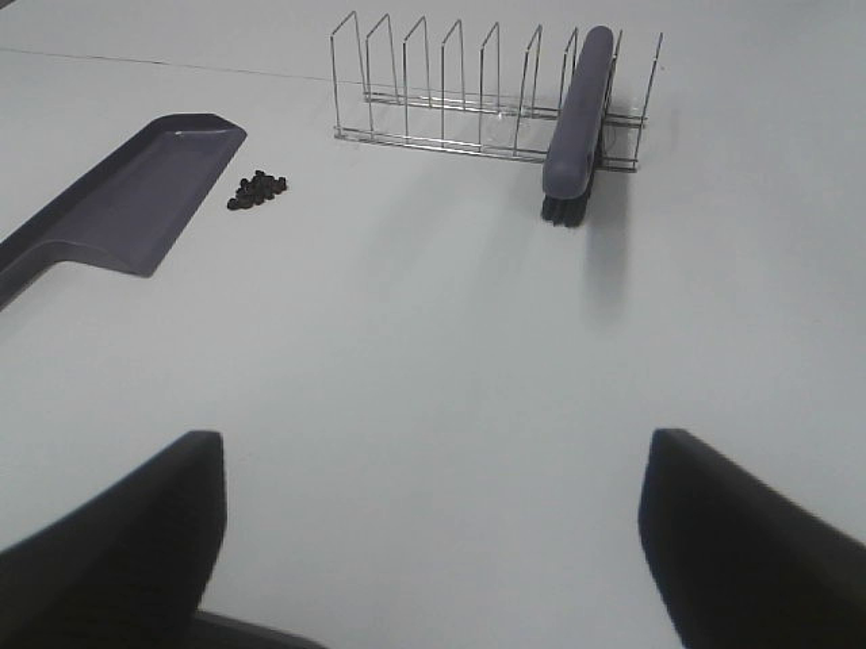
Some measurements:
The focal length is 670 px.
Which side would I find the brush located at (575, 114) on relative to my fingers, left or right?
The brush located at (575, 114)? right.
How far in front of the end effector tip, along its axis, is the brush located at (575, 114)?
Approx. 39.4 centimetres.
